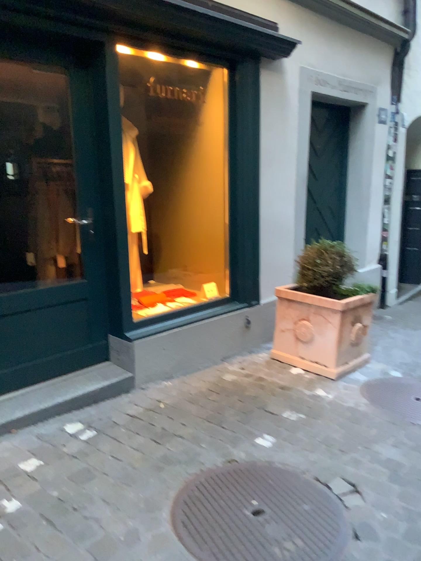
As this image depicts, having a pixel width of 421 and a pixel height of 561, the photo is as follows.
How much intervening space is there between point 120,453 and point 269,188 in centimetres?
228

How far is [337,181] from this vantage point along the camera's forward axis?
4793 millimetres

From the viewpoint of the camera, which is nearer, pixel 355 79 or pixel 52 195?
pixel 52 195

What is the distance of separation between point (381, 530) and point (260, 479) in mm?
529

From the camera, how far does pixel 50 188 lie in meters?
3.83

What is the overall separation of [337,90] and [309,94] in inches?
16.0

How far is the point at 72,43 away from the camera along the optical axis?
2.54 m

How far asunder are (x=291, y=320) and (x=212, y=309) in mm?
592

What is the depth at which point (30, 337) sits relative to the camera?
8.84 feet

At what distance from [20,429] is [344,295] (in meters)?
2.23

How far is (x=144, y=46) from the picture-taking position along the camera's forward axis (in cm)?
278

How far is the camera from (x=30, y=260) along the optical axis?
4.16 meters

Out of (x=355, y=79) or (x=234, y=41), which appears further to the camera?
(x=355, y=79)

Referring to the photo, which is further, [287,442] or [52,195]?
[52,195]

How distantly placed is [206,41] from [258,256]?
1.56 meters

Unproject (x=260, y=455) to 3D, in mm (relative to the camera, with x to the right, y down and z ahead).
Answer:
(252, 891, 2277)

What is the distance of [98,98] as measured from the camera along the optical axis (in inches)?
110

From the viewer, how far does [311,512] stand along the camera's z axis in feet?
6.11

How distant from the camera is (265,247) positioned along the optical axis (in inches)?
146

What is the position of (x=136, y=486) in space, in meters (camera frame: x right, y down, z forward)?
(-0.32, 0.92, 2.00)

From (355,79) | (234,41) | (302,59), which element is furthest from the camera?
(355,79)

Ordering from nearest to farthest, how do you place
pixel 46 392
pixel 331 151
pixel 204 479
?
pixel 204 479 < pixel 46 392 < pixel 331 151

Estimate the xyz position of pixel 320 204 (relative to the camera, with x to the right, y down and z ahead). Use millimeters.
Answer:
(1122, -716, 4707)
